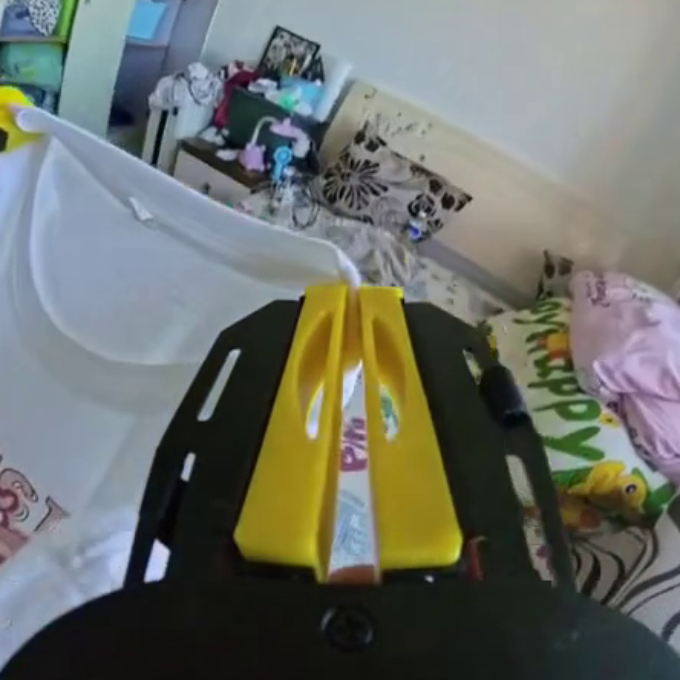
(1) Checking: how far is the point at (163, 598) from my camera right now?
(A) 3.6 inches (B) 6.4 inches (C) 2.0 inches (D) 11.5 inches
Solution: C
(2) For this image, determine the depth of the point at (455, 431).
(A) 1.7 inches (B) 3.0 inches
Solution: B
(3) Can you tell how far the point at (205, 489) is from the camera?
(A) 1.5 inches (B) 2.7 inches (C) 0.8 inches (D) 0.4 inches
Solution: B
